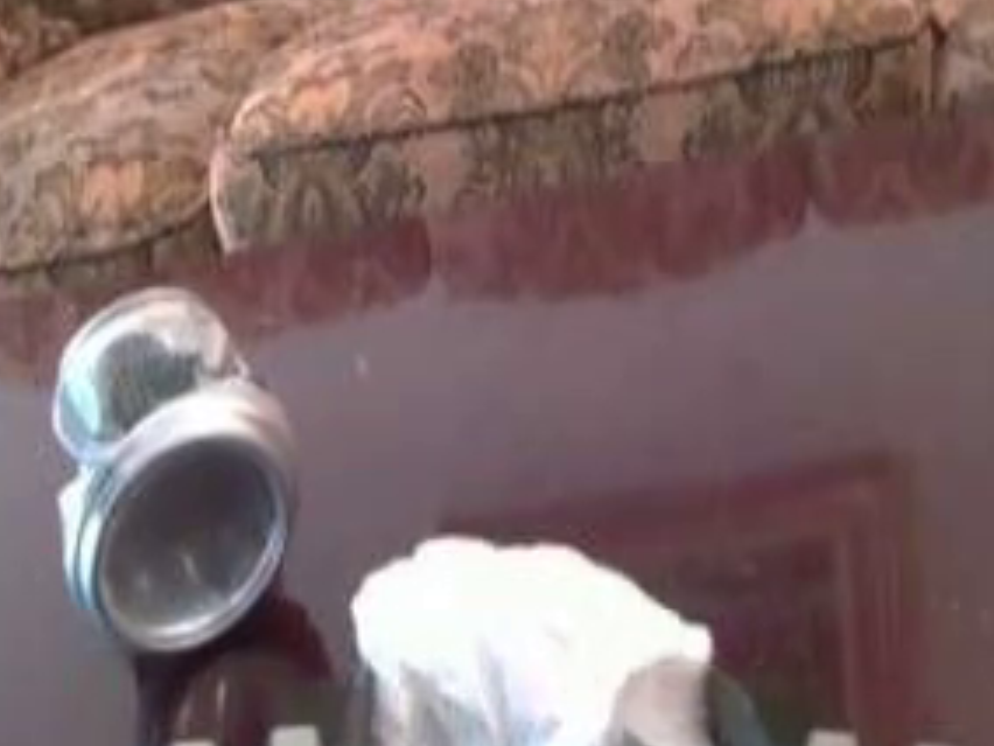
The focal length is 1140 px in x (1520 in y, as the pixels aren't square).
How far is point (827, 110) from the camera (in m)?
0.809
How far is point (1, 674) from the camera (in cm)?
30.0
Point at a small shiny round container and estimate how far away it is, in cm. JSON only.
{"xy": [180, 443], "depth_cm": 27.9}
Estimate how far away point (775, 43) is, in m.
0.819
